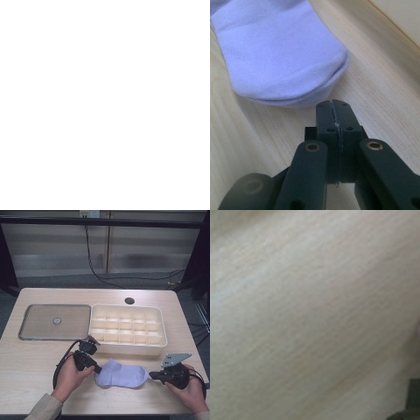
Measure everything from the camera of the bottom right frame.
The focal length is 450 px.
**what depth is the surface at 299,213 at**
approx. 4.7 inches

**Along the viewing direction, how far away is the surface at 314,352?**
approx. 4.7 inches

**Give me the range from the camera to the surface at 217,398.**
approx. 4.6 inches

